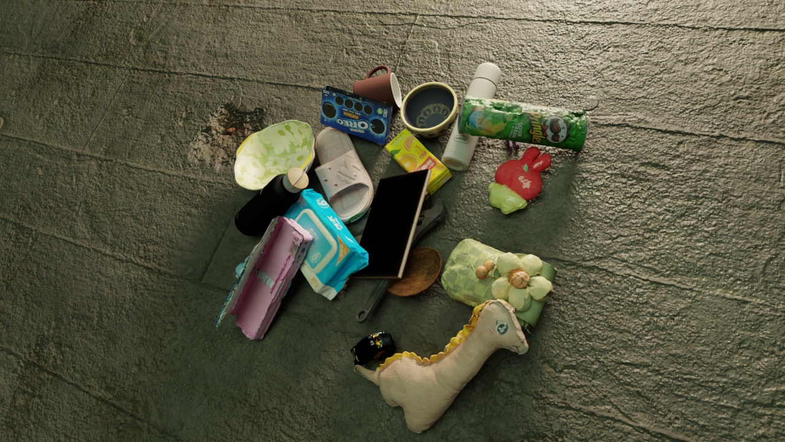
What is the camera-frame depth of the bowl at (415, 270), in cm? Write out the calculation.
Edge pixels: (433, 248), (403, 297)
Actual size across the view: about 10.1 cm
Apparent size = sqrt((433 - 403)^2 + (297 - 248)^2) = 57 px
Focal length: about 560 px
Depth = focal length * actual size / apparent size = 560 * 10.1 / 57 = 99.2 cm
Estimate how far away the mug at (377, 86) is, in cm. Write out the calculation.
Edge pixels: (353, 88), (400, 88)
Actual size across the view: about 9.9 cm
Apparent size = 400 - 353 = 47 px
Depth = focal length * actual size / apparent size = 560 * 9.9 / 47 = 118.0 cm
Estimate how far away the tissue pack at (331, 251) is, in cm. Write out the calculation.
Edge pixels: (289, 207), (347, 280)
Actual size across the view: about 17.5 cm
Apparent size = sqrt((347 - 289)^2 + (280 - 207)^2) = 93 px
Depth = focal length * actual size / apparent size = 560 * 17.5 / 93 = 105.4 cm
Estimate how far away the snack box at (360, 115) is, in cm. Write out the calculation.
Edge pixels: (321, 104), (390, 126)
Actual size across the view: about 14.7 cm
Apparent size = sqrt((390 - 321)^2 + (126 - 104)^2) = 72 px
Depth = focal length * actual size / apparent size = 560 * 14.7 / 72 = 114.3 cm
